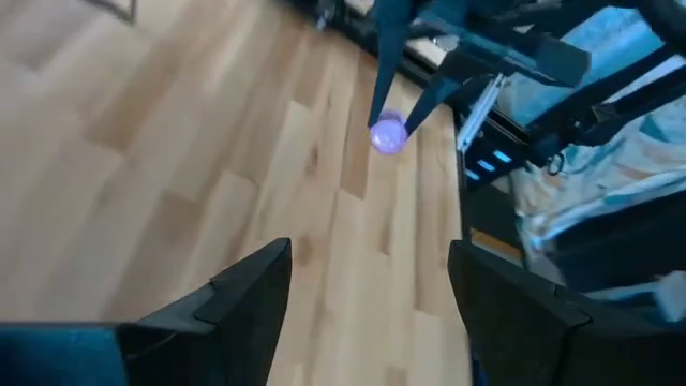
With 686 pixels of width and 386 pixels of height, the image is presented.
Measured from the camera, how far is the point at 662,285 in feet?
3.758

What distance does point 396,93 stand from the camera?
0.608 m

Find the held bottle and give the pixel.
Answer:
[388,135]

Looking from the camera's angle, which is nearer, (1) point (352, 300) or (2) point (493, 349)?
(2) point (493, 349)

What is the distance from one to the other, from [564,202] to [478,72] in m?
2.639

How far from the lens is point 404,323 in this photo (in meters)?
0.411

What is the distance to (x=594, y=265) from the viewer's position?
1.984 metres

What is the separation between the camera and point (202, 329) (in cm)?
5.4

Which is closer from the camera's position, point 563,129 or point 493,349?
point 493,349

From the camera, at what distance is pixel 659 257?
1718mm

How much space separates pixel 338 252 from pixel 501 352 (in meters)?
0.330

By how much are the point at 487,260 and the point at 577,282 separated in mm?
2379

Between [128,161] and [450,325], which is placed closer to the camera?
[128,161]

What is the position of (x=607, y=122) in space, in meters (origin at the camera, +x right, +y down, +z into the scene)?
(0.514, -0.143, 0.673)

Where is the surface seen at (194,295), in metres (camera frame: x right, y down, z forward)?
(-0.029, 0.019, 0.067)

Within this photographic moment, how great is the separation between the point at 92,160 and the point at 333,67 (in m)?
0.361

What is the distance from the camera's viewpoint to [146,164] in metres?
0.328

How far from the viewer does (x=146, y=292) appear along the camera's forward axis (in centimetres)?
28.5
